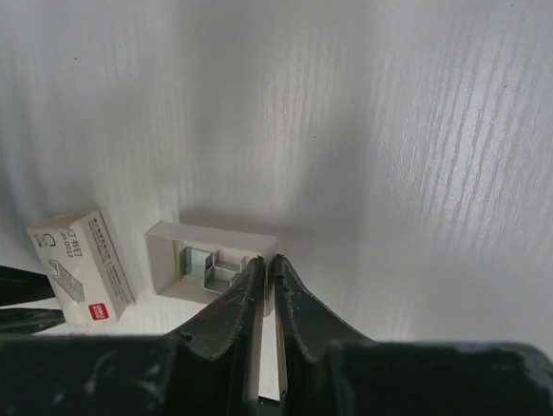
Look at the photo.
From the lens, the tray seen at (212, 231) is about 6 in away.
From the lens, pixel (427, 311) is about 6 in away.
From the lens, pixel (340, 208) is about 6 in away.
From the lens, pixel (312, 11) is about 5 in away.
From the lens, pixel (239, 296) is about 4 in away.
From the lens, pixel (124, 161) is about 6 in away.
